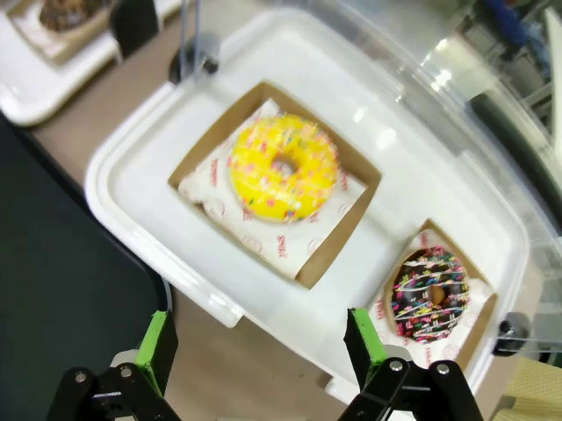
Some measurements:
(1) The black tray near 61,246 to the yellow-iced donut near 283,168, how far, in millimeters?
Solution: 215 millimeters
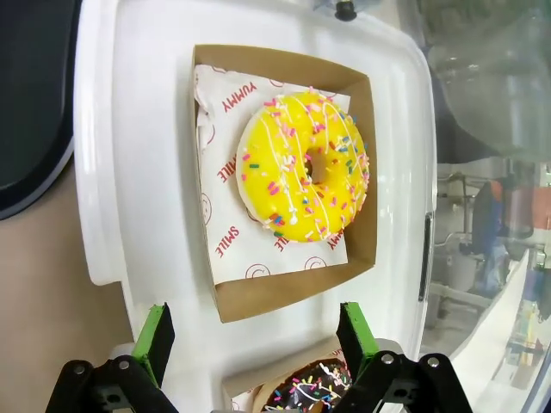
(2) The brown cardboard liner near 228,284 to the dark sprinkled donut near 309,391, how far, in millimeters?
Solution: 101 millimeters
